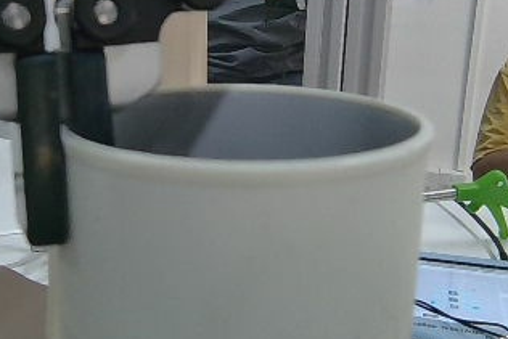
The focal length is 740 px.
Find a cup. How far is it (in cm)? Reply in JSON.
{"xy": [237, 293], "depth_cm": 12.9}
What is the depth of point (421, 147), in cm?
14.0
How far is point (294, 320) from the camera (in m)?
0.131
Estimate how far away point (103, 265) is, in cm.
13.8
